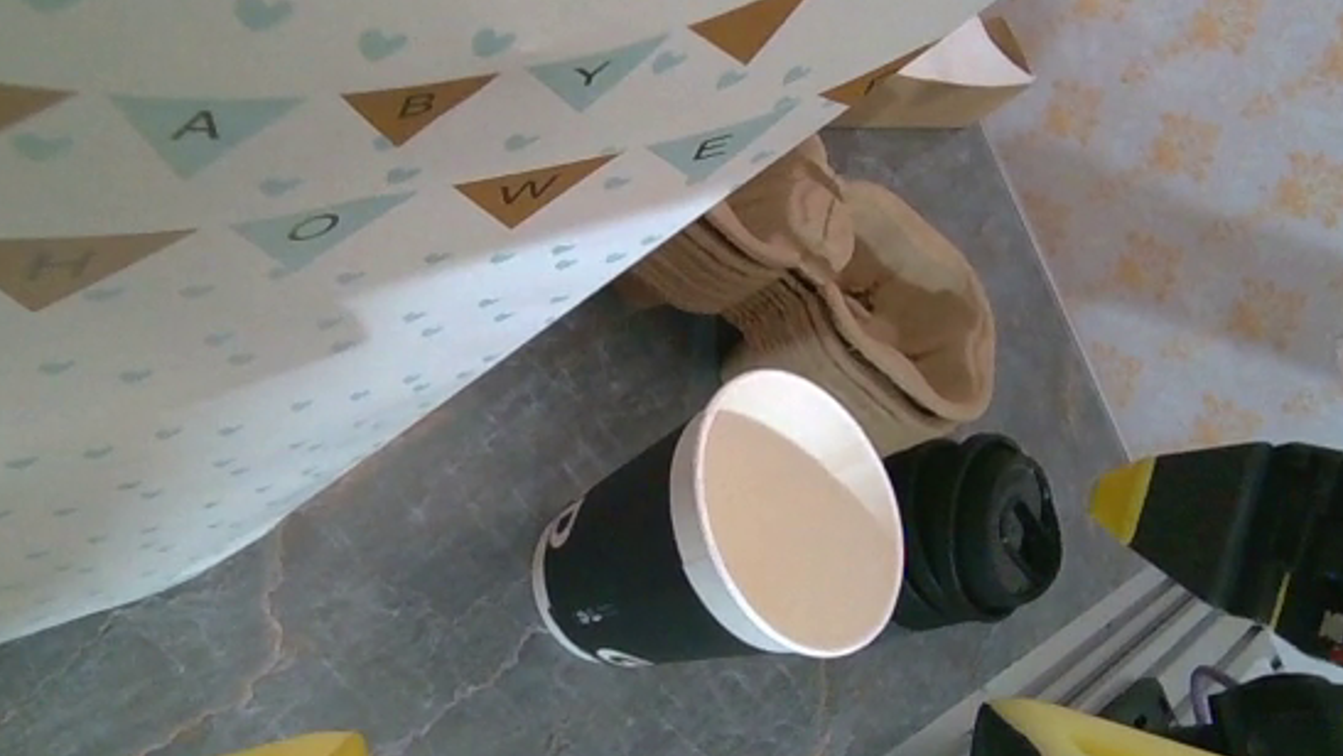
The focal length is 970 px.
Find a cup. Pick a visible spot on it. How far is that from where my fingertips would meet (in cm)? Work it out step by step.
Where the fingertips would meet: at (668, 750), depth ≈ 9.4 cm
Cup: at (747, 536), depth ≈ 27.6 cm
Forward = object depth − fingertip depth = 27.6 − 9.4 = 18.2 cm
Right of the fingertips ≈ 2.5 cm
Down from the fingertips ≈ 0.6 cm
Total distance = √(forward² + right² + down²) = √(18.2² + 2.5² + 0.6²) = 18.4 cm
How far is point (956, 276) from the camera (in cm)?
45.0
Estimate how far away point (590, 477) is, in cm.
38.5
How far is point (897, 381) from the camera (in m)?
0.385
